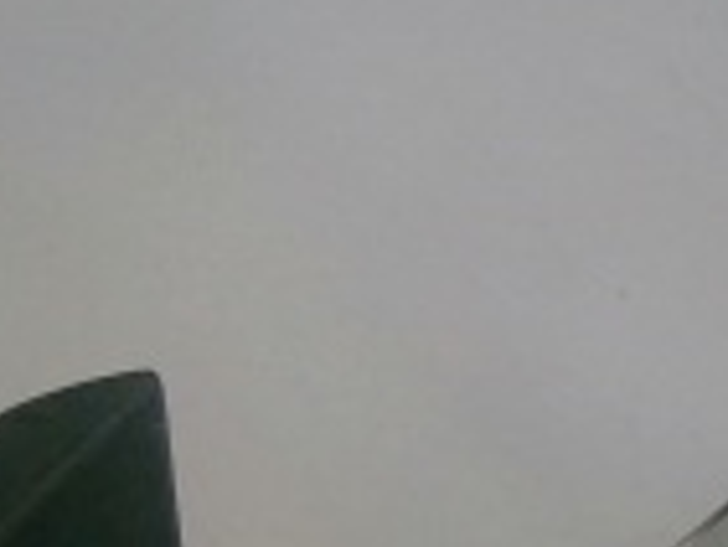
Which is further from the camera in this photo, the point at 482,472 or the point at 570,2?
the point at 570,2

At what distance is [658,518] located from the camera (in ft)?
0.904

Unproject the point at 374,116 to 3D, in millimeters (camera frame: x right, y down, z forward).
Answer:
(5, -56, 410)

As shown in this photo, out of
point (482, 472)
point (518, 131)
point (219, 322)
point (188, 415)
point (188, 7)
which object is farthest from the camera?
point (188, 7)

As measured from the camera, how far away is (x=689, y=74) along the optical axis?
0.400 meters

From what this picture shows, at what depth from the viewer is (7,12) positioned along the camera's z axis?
48.7 cm

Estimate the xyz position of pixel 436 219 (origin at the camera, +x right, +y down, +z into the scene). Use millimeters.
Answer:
(25, -17, 366)

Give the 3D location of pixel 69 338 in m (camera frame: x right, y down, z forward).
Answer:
(-0.085, 0.020, 0.353)

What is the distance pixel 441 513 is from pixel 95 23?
0.905ft

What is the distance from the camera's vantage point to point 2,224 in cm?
39.4

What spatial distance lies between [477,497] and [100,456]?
0.718 ft

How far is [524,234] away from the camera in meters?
0.355

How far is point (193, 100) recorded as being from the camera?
0.430 metres

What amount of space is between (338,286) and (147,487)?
266 mm

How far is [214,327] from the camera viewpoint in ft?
1.139

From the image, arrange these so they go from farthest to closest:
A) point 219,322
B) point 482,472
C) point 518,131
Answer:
point 518,131, point 219,322, point 482,472

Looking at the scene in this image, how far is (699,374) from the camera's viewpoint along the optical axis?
0.306 m

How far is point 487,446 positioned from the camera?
0.301 meters

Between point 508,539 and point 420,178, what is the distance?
14.4cm

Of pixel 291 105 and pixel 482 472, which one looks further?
pixel 291 105

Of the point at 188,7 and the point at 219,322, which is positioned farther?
the point at 188,7

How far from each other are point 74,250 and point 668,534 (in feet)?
0.695

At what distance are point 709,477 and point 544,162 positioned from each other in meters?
0.136
